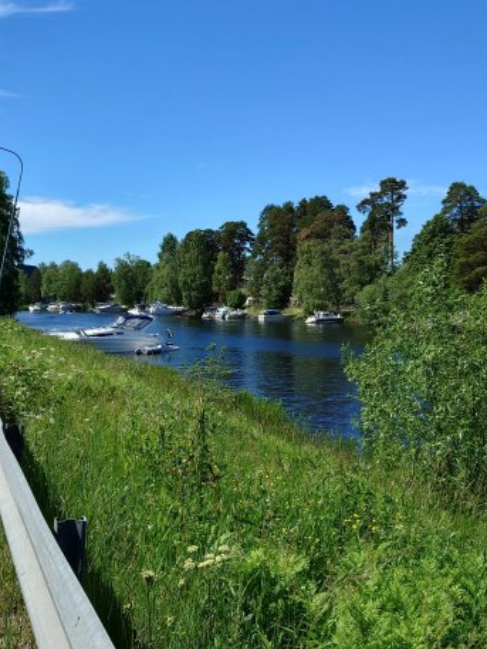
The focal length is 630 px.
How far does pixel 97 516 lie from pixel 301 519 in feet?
5.74

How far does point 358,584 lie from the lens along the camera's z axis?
414 cm

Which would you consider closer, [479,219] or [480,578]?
[480,578]

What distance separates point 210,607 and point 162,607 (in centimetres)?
27

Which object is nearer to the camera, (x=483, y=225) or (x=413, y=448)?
(x=413, y=448)

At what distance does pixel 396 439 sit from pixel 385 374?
1.15 m

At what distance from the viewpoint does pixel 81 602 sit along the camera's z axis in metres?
2.23

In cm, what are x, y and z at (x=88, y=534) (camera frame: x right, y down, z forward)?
(-108, 146, 434)

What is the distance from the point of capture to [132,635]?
3.18m

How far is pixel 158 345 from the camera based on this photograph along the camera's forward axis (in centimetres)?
4420

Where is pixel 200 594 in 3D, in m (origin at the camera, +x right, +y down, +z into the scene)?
(-0.24, 1.50, 3.50)

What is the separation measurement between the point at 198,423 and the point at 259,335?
60.3 meters

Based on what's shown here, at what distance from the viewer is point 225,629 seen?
10.6ft

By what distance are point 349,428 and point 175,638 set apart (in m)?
16.7

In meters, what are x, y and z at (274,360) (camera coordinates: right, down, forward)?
(2.05, 2.38, 41.89)

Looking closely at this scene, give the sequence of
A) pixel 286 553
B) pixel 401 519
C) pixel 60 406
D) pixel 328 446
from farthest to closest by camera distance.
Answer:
pixel 328 446 > pixel 60 406 > pixel 401 519 > pixel 286 553

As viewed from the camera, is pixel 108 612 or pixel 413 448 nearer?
pixel 108 612

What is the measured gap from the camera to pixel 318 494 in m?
6.14

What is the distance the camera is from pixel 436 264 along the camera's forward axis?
440 inches

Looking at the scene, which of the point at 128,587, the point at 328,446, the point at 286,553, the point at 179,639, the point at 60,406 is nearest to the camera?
the point at 179,639

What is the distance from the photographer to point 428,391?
1044cm

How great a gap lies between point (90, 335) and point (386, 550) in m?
52.5

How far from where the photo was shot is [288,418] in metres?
17.2
